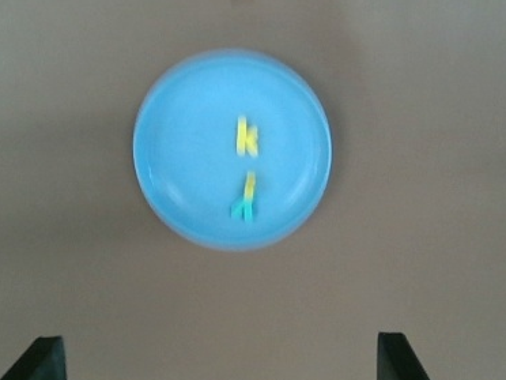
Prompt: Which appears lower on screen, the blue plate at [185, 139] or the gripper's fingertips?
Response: The gripper's fingertips are lower in the picture.

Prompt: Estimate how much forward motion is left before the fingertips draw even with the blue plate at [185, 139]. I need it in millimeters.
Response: Estimated 384 mm.

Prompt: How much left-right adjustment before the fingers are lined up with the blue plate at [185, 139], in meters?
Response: About 0.064 m left, I think.

